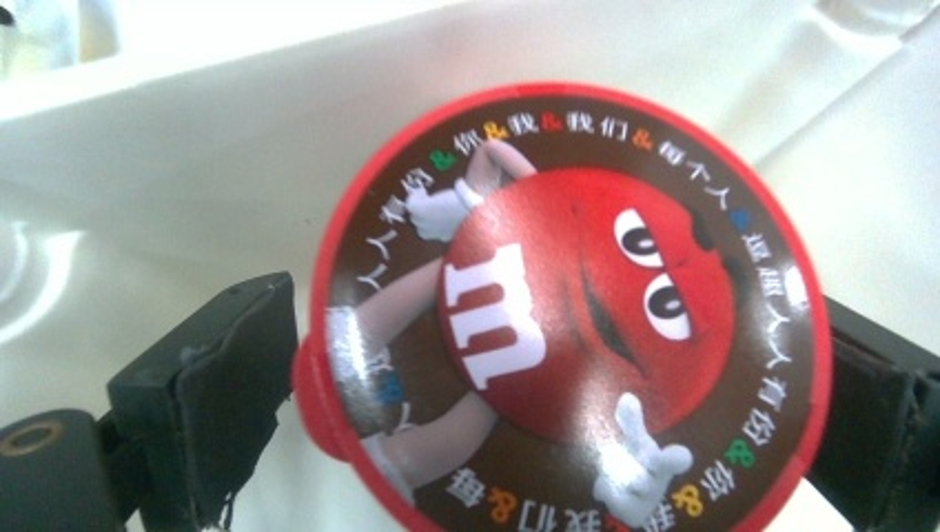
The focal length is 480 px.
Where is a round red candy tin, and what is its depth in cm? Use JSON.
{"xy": [562, 362], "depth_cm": 5.4}
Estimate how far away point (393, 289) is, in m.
0.057
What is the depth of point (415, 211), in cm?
6.0
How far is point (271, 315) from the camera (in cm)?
7.7
